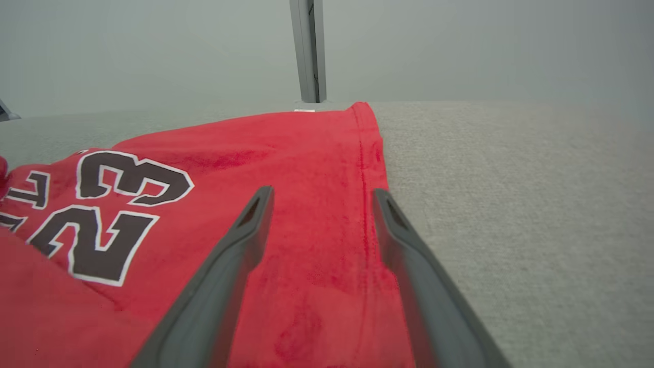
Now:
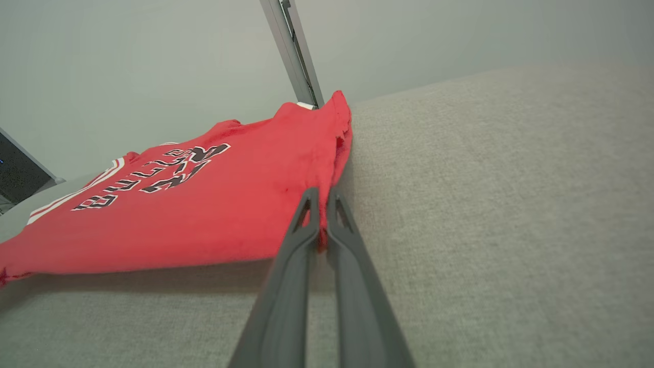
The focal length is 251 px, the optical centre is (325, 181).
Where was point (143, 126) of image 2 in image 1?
[126, 79]
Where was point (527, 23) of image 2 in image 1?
[533, 66]
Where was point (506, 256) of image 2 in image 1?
[537, 282]
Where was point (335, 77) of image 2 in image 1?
[343, 75]
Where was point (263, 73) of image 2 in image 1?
[271, 53]
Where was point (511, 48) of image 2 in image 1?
[513, 86]
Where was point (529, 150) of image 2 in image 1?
[551, 182]
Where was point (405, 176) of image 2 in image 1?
[431, 184]
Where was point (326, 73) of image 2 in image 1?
[336, 68]
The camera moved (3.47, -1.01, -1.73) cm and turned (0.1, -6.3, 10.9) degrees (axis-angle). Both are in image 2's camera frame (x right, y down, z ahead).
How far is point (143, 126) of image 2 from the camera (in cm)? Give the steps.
Same point in image 1: (126, 79)
Lens distortion: too large to triangulate
Estimated depth ≈ 71.2 cm
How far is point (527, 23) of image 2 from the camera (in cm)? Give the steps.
Same point in image 1: (533, 66)
Lens distortion: too large to triangulate
Estimated depth ≈ 48.3 cm
